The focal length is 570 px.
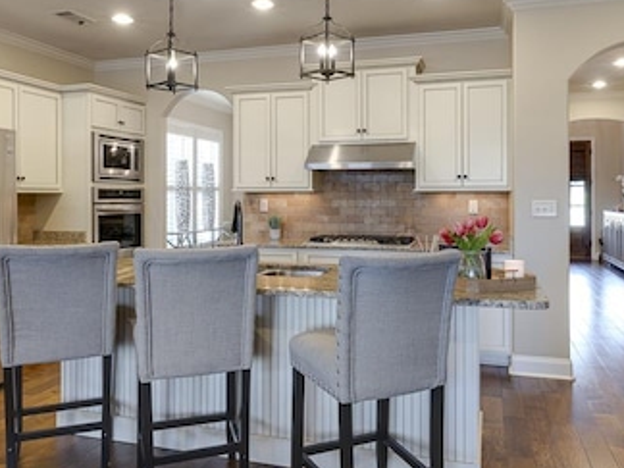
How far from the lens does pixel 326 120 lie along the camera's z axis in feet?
16.5

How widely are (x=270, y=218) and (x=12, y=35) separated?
2.78 meters

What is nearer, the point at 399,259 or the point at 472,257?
the point at 399,259

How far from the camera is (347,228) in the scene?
5383mm

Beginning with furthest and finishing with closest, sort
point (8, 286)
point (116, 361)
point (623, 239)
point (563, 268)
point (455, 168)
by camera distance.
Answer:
point (623, 239), point (455, 168), point (563, 268), point (116, 361), point (8, 286)

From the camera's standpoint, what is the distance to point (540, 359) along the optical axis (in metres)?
4.10

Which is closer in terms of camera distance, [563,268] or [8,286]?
[8,286]

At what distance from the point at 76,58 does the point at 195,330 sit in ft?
14.7

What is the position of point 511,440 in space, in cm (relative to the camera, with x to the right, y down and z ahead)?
(105, 108, 309)

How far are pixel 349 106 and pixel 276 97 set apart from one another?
70cm

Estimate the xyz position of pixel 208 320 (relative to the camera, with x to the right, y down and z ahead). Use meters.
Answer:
(-0.41, 0.34, 2.32)

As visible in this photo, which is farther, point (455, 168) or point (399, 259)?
point (455, 168)

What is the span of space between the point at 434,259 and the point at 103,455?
1.70 meters

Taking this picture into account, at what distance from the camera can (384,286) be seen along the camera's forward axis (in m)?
2.01

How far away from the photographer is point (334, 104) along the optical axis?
4988 mm

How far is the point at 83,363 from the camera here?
10.1ft

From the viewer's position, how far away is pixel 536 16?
156 inches

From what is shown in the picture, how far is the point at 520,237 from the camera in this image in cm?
408

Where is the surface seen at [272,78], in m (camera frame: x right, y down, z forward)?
(-0.38, -1.51, 5.43)

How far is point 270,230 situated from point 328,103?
1352mm

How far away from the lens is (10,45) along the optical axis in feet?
16.3

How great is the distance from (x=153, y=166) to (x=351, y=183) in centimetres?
207

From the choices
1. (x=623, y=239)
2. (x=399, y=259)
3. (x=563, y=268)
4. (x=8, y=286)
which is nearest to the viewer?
(x=399, y=259)
